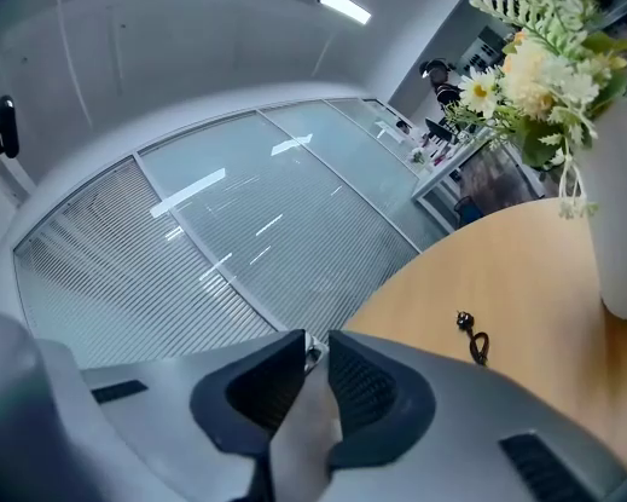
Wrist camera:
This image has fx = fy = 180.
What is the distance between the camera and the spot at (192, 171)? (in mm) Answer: 891 millimetres.
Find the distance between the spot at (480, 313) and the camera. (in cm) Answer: 25.6 centimetres.
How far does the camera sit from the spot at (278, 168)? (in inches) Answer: 43.4 inches.
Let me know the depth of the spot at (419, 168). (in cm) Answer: 178.7 centimetres.
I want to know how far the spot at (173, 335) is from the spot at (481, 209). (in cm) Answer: 245.0 centimetres.
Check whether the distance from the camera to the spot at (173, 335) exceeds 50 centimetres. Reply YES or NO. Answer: YES.
